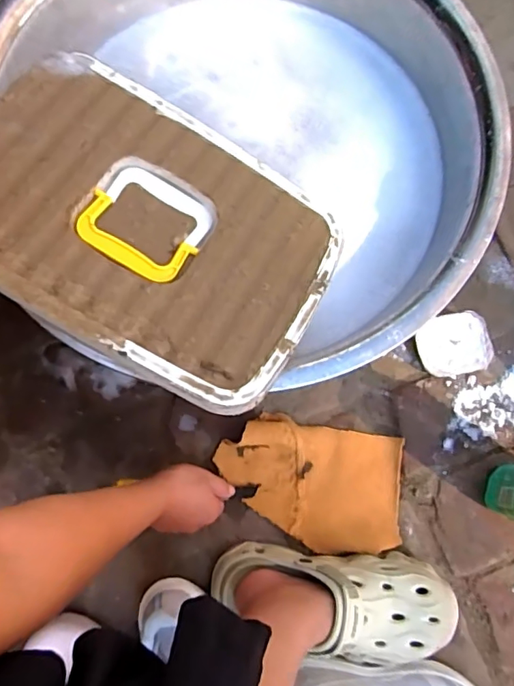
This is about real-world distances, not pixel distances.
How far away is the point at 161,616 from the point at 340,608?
0.182 meters

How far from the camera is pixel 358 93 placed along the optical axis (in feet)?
2.226

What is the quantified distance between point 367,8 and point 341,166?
8.29 inches

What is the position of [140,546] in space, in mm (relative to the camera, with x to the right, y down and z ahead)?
(-141, 247, 625)

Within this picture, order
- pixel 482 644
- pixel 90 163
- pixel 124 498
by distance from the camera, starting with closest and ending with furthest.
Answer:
pixel 124 498 < pixel 90 163 < pixel 482 644

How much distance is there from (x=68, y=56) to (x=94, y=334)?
307 millimetres

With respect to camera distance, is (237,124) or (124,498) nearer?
(124,498)

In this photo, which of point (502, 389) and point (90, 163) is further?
point (502, 389)

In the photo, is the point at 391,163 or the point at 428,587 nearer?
the point at 428,587

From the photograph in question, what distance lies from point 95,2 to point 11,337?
0.441 metres

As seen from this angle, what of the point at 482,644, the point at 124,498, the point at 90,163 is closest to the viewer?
the point at 124,498

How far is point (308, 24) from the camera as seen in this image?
708 mm

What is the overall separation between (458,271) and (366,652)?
0.419 m

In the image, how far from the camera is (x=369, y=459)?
643 millimetres

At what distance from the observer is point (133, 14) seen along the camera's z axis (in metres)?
0.691

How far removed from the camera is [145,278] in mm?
500

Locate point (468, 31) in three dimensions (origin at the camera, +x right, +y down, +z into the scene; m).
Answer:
(0.239, -0.352, 0.580)

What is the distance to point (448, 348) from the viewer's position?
2.184 ft

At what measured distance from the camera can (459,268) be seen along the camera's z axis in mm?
538

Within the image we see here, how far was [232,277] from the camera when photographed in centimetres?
51.8

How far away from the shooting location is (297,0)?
2.301 feet

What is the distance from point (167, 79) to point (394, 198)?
345mm

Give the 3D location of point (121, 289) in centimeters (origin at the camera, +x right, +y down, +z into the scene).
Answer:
(-12.9, -5.1, 48.8)
